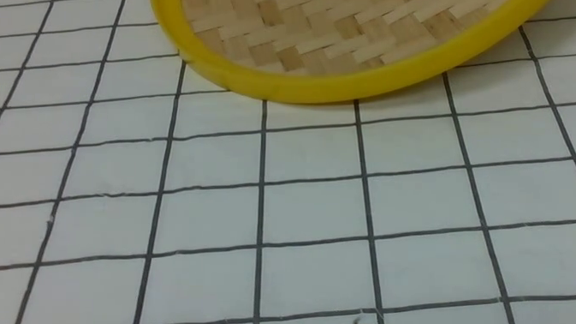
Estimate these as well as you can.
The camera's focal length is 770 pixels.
Euclidean distance point (x=262, y=273) to point (x=495, y=57) (centimetres)	18.3
closer to camera (point (x=38, y=93) vs point (x=272, y=236))	point (x=272, y=236)
point (x=509, y=136) / point (x=40, y=27) distance (centimetres)	29.5
